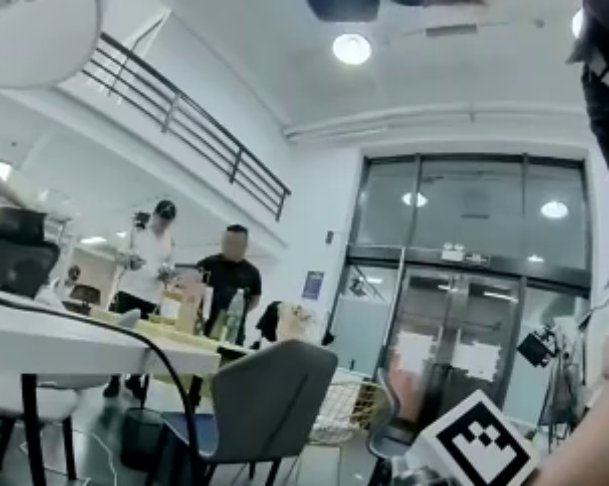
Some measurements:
In camera coordinates, the spot at pixel <501, 233> has a depth of 453 centimeters.
How much farther the spot at pixel <9, 217> is than the spot at pixel <222, 456> from the camera: 31 centimeters.
The camera is separated from the spot at pixel <240, 434> by 84 centimeters.
The spot at pixel <278, 428> lies at roughly 93 centimeters from the camera.
From the lens, the spot at pixel <302, 436> is about 100 centimeters away.
In camera coordinates, the spot at pixel <1, 237> has a depth of 107 centimeters.
